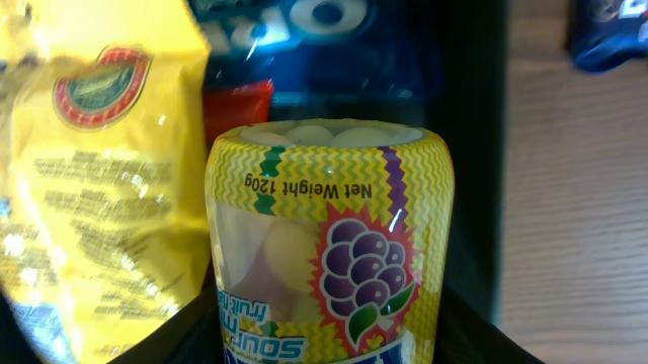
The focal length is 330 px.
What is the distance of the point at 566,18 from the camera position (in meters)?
0.16

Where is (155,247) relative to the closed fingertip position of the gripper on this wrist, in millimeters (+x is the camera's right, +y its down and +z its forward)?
(-51, -14, 5)

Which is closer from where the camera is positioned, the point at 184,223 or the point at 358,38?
the point at 184,223

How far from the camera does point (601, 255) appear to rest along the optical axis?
186mm

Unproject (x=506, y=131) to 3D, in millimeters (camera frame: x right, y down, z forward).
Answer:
(95, -27, 172)

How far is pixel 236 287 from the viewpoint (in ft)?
0.21

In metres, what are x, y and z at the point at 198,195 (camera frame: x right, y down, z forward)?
(-0.039, 0.004, 0.101)

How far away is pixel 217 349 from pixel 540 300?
19.2 centimetres

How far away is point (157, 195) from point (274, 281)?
5.3 cm

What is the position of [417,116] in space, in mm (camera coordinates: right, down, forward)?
(39, -28, 142)

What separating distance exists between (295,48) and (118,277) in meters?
0.10

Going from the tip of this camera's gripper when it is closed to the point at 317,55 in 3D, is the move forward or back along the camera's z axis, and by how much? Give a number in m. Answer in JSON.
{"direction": "forward", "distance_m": 0.031}

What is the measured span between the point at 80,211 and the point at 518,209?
0.649ft

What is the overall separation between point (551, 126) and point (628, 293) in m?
0.11

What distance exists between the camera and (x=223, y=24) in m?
0.12

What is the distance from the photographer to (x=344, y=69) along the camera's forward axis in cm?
12.9

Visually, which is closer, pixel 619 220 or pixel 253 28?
pixel 253 28

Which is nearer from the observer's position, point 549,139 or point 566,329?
point 549,139

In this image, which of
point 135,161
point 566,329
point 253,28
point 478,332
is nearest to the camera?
point 478,332

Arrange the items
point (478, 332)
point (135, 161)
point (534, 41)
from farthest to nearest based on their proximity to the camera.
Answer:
1. point (534, 41)
2. point (135, 161)
3. point (478, 332)

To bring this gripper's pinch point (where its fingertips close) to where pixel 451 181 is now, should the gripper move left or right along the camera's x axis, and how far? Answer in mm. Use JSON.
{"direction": "right", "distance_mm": 27}

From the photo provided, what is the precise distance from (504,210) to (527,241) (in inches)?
0.91

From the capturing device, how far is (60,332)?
11.5cm

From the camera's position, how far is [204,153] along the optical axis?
101 mm

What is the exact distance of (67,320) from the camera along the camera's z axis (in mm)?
112

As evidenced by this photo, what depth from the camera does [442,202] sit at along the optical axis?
66 millimetres

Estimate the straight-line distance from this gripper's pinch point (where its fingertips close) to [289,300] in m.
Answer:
0.04
